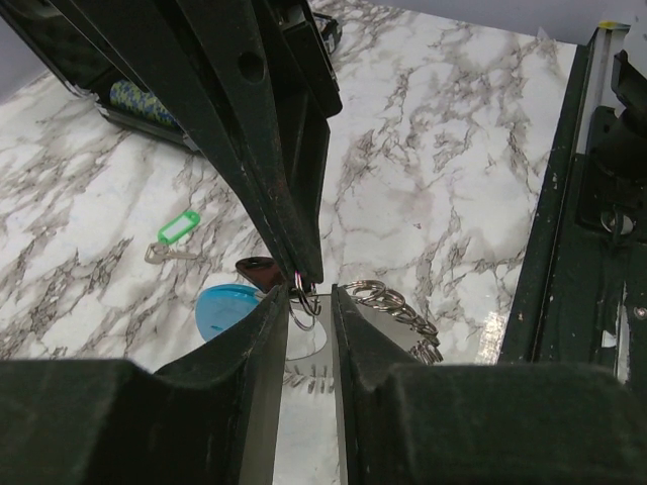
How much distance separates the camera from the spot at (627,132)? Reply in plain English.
Looks like 0.398 m.
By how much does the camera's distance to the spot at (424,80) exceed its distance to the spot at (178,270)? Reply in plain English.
0.153 m, approximately.
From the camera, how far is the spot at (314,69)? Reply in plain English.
The spot at (314,69) sits about 0.164 m away.
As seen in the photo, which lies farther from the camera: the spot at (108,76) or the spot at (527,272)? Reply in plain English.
The spot at (108,76), by depth.
